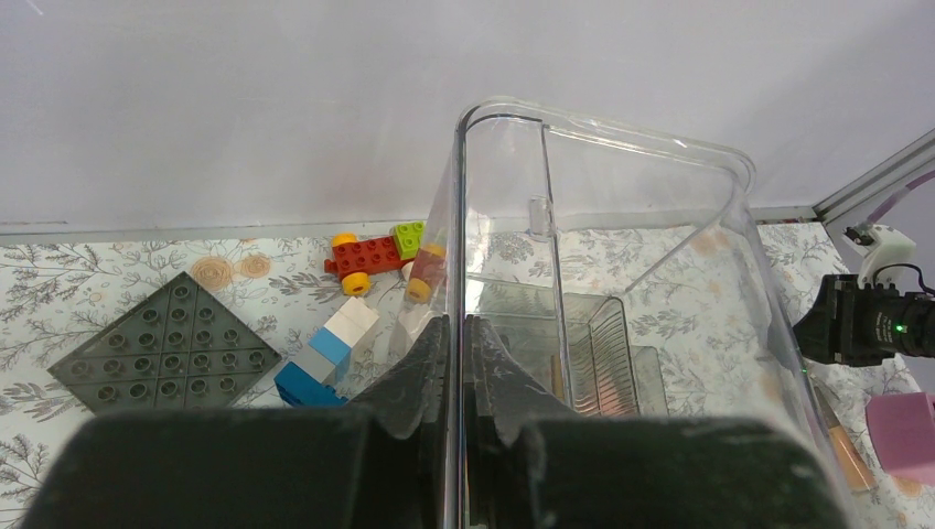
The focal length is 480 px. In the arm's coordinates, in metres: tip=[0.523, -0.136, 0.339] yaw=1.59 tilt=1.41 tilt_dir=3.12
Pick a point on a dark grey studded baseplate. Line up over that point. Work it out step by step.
Dark grey studded baseplate: pixel (176, 357)
Where the gripper would land: (374, 468)
Offset right in the image ≈ -0.180 m
Offset up in the image ≈ 0.082 m
Image right, in the arm's axes = (cos(yaw), sin(yaw)) = (cos(1.59), sin(1.59)) = (-0.019, 1.000)
Image up, in the arm's axes = (-sin(yaw), cos(yaw)) = (-1.000, -0.019)
Move = offset right × image right + offset up × image up = -0.180 × (-0.019, 1.000) + 0.082 × (-1.000, -0.019) = (-0.079, -0.182) m
Goal = tip + move = (0.523, -0.136) + (-0.079, -0.182) = (0.444, -0.318) m
Length of the move = √((-0.079)² + (-0.182)²) = 0.198 m
Lined up to begin with (within 0.02 m)? 0.198 ≥ 0.02, so no
